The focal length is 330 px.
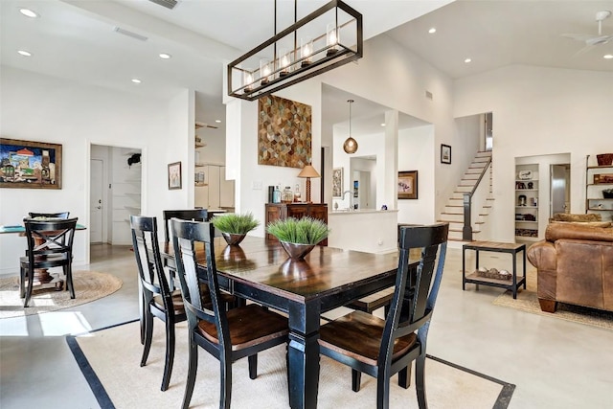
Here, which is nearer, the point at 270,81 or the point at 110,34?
the point at 270,81

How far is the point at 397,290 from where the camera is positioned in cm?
135

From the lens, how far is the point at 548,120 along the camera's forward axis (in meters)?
7.73

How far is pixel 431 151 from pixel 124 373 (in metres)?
7.74

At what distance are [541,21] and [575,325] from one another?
546 centimetres

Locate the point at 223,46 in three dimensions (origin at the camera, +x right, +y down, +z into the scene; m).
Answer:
(-1.09, -2.08, 4.31)

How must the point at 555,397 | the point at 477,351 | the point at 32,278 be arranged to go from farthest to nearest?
the point at 32,278, the point at 477,351, the point at 555,397

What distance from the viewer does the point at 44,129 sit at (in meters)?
5.09

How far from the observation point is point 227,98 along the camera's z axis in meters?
4.60

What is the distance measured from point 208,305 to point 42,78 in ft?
17.2

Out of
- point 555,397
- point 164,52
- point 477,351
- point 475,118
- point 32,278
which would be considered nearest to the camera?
point 555,397

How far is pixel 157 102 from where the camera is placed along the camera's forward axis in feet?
20.5

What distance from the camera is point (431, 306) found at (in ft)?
5.39

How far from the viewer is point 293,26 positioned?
7.55 feet

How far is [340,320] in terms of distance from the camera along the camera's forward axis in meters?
1.81

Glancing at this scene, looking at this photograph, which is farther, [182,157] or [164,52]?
[182,157]

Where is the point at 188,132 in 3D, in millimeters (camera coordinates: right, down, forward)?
(-2080, -1263, 5750)

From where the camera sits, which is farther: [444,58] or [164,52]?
[444,58]

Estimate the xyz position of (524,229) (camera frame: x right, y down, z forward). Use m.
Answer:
(6.15, 0.70, 9.23)

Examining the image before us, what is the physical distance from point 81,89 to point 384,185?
5912mm

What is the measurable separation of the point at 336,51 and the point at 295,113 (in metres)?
2.80

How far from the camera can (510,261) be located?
568 centimetres

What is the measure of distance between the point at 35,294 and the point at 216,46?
3.68 metres
